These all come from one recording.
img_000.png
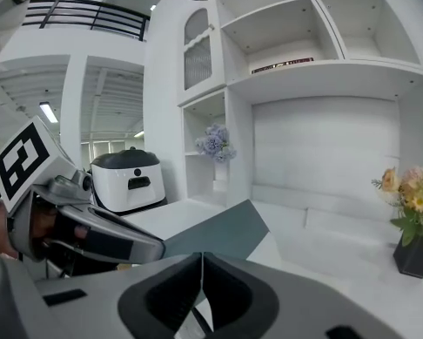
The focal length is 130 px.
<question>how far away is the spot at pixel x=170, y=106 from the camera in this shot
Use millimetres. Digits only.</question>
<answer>1180</answer>
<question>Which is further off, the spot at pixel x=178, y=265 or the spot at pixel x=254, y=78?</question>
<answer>spot at pixel x=254, y=78</answer>
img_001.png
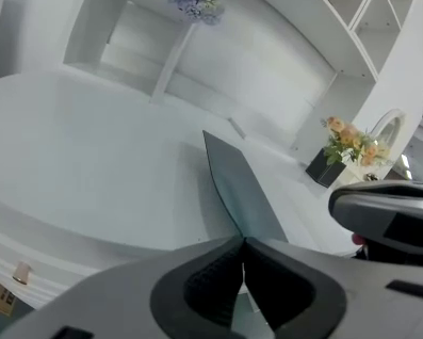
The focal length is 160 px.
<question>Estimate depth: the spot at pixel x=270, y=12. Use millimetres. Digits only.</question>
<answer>444</answer>
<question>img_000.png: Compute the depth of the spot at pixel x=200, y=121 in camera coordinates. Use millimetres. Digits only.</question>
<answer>759</answer>
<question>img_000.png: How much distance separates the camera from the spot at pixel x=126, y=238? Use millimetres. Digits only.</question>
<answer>89</answer>
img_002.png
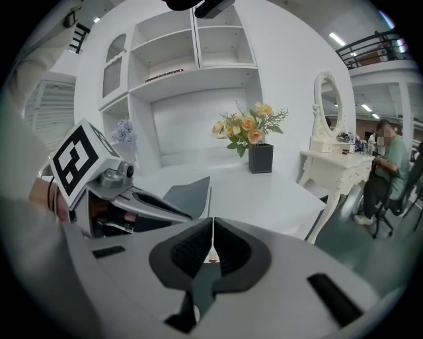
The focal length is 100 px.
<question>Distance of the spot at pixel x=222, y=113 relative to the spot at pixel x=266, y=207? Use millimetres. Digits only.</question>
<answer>653</answer>
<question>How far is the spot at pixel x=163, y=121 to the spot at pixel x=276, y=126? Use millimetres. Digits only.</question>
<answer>732</answer>
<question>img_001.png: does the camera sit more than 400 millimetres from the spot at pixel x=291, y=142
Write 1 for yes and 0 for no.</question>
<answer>1</answer>
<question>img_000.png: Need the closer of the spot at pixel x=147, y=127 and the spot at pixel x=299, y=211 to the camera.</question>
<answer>spot at pixel x=299, y=211</answer>
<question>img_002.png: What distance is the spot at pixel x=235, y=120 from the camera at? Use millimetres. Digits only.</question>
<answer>271</answer>
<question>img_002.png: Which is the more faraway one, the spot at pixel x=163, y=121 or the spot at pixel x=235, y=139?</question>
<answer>spot at pixel x=163, y=121</answer>
